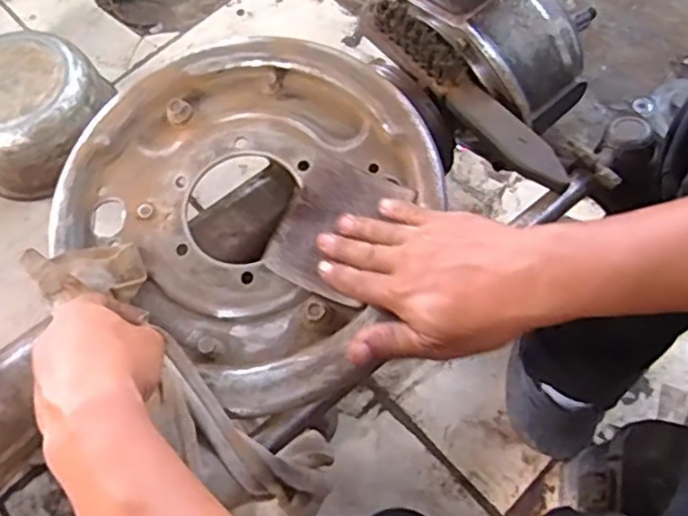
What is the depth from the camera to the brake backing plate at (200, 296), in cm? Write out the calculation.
Edge pixels: (80, 140), (349, 381)
Real size parallel to the image plane ≈ 27.9 cm
Size in the image = √((349 − 80)² + (381 − 140)²) = 361 px
Focal length ≈ 660 px
Distance from the camera = focal length × real size / size in the image = 660 × 27.9 / 361 = 51.0 cm
